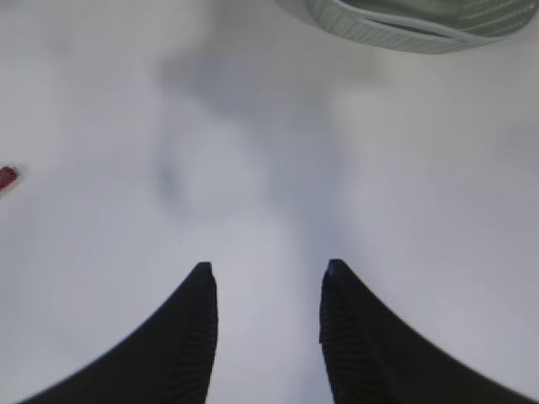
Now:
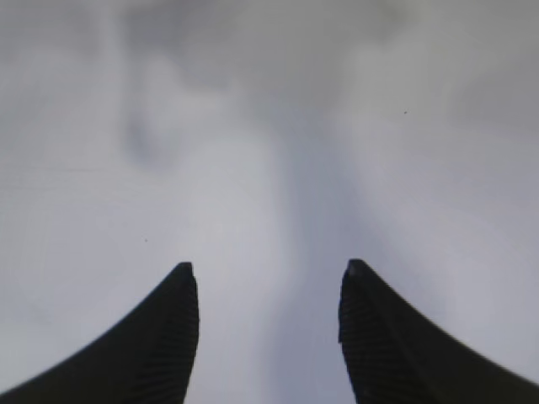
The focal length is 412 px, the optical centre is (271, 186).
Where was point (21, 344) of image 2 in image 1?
[71, 326]
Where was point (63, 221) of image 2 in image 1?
[123, 218]
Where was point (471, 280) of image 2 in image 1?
[466, 294]
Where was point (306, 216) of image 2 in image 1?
[324, 227]
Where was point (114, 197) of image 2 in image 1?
[166, 200]
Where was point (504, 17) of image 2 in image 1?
[488, 74]
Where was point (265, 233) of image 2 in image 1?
[289, 239]
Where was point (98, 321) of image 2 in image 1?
[140, 309]
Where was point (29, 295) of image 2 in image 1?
[84, 281]
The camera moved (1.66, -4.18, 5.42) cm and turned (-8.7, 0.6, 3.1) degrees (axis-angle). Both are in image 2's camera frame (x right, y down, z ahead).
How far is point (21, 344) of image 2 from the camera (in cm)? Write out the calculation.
Match in image 1: (71, 326)
Lens distortion: small
With the camera's turn undone = (71, 326) rotated by (8.7, -0.6, -3.1) degrees = (80, 270)
Parallax in y = 270 − 344 = -74 px
Pixels from centre = 270 − 186 = 84 px
Depth = (focal length × move down − pixels from centre × move ahead) ÷ parallax = (412 × (-4.18) − 84 × 5.42) ÷ (-74) = (-1722.16 − 455.28) ÷ (-74) = -2177.44 ÷ (-74) = 29.4 cm
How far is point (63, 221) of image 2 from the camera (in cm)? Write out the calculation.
Match in image 1: (123, 218)
Lens distortion: small
With the camera's turn undone = (123, 218) rotated by (8.7, -0.6, -3.1) degrees = (119, 163)
Parallax in y = 163 − 221 = -58 px
Pixels from centre = 163 − 186 = -23 px
Depth = (focal length × move down − pixels from centre × move ahead) ÷ parallax = (412 × (-4.18) − (-23) × 5.42) ÷ (-58) = (-1722.16 − (-124.66)) ÷ (-58) = -1597.5 ÷ (-58) = 27.5 cm
